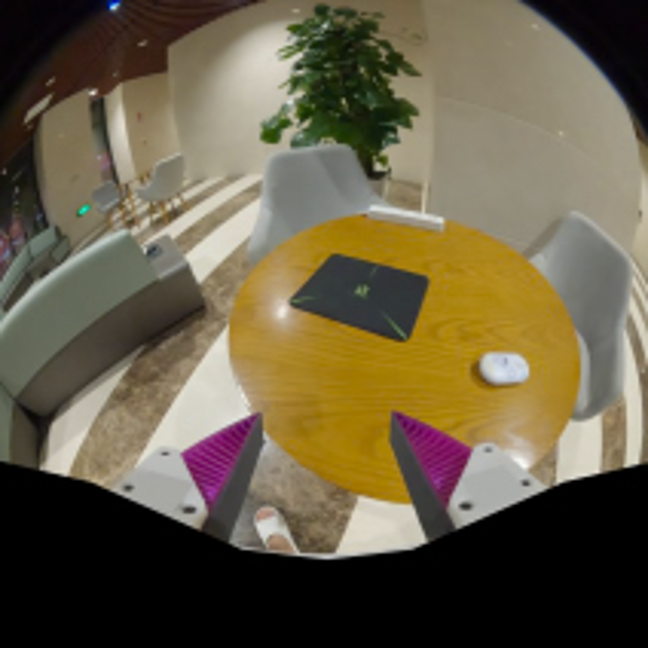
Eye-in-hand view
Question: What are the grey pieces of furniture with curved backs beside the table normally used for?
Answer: Sitting on

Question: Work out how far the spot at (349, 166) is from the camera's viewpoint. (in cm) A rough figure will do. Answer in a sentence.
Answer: The z-distance from the camera to the spot at (349, 166) is 122 cm.

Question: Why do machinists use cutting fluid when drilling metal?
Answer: It cools and lubricates the drill bit so that it cuts better and lasts longer.

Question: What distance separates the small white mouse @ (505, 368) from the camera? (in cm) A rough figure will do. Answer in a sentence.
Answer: Looking through the camera, the small white mouse @ (505, 368) is about 36 cm away.

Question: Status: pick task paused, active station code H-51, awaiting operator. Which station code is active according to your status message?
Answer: H-51

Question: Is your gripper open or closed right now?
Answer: Your gripper is open.

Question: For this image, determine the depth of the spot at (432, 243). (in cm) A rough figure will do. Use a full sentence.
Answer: The distance from the camera to the spot at (432, 243) comes out to 67 cm.

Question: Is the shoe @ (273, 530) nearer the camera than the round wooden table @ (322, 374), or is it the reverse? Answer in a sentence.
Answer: Between the shoe @ (273, 530) and the round wooden table @ (322, 374), the lens is nearest to the round wooden table.

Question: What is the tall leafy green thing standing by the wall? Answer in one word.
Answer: Plant

